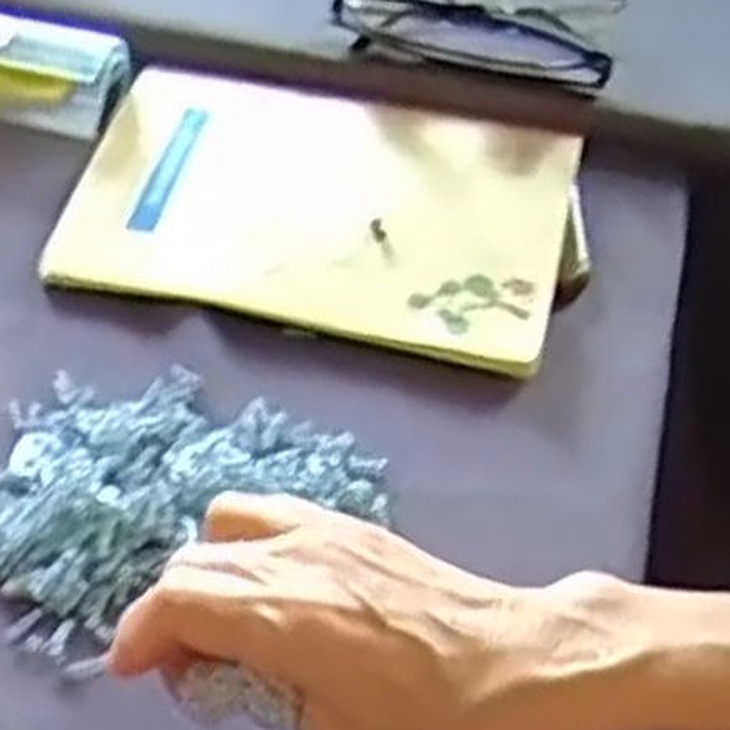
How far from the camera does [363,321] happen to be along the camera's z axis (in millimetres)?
524

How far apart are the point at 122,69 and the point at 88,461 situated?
0.738 feet

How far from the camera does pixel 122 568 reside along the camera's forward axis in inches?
17.77

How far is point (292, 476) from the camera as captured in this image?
47.9 centimetres

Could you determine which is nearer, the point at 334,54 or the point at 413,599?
the point at 413,599

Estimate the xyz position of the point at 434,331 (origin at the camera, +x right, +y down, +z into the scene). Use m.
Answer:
(0.027, -0.013, 0.520)

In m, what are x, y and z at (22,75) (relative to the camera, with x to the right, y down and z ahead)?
(-0.160, -0.136, 0.607)

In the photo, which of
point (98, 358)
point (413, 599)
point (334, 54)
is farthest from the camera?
point (334, 54)

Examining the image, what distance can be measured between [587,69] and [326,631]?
1.120ft

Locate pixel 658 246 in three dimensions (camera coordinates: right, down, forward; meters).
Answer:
(0.125, -0.050, 0.561)

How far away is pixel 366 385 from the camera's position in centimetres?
51.2

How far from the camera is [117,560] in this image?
45.1 centimetres

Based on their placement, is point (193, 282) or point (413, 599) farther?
point (193, 282)

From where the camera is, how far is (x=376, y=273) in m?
0.538

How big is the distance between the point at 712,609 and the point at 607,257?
22.2 centimetres

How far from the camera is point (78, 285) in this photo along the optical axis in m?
0.538

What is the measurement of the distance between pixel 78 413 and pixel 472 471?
0.151 meters

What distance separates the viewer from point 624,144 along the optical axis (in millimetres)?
600

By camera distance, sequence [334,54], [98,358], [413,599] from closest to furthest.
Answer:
[413,599] < [98,358] < [334,54]

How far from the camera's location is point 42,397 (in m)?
0.502

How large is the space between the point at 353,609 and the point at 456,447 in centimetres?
14.9

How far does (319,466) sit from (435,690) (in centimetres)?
14.5
